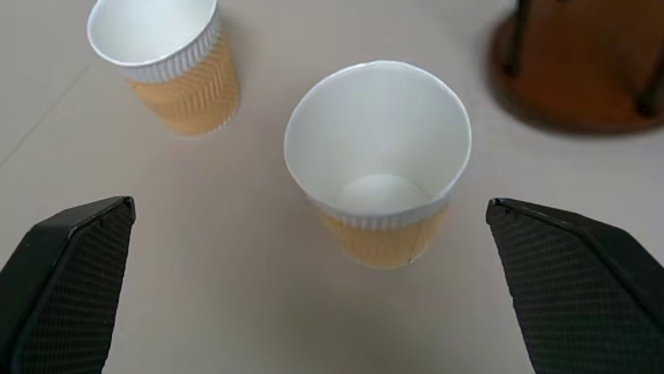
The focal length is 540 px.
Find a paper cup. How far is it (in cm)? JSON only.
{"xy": [155, 20], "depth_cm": 31.0}
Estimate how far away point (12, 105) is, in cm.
38.2
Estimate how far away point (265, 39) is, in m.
0.357
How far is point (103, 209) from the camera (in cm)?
8.9
